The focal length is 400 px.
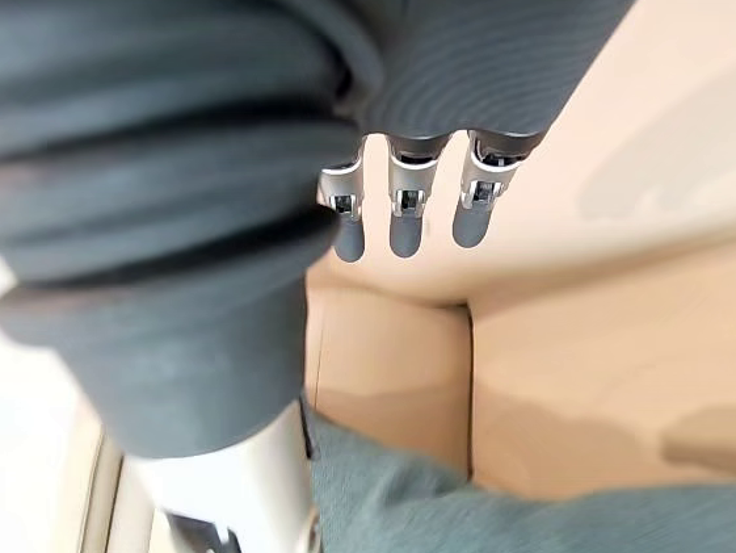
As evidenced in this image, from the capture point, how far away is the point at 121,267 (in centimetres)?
5.2

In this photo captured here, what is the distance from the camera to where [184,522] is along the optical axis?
78 millimetres

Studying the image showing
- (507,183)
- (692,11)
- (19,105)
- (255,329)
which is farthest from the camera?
(692,11)

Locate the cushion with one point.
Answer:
(554, 530)

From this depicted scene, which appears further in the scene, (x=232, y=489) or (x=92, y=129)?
(x=232, y=489)

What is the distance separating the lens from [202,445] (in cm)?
6.7

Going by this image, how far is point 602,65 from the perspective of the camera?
0.793ft

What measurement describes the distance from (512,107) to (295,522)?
0.318 ft

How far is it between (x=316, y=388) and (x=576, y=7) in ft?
1.632

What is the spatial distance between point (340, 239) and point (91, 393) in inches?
4.14

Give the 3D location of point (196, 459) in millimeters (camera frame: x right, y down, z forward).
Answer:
(-30, 31, 68)

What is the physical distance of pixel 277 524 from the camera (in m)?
0.080

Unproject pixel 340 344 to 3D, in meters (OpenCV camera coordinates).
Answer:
(-0.038, 0.094, 0.547)

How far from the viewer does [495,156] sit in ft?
0.414

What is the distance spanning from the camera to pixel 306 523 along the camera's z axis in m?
0.085

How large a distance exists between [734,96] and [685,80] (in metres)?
0.031

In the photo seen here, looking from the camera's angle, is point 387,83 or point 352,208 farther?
point 352,208

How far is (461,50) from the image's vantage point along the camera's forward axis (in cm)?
6.4
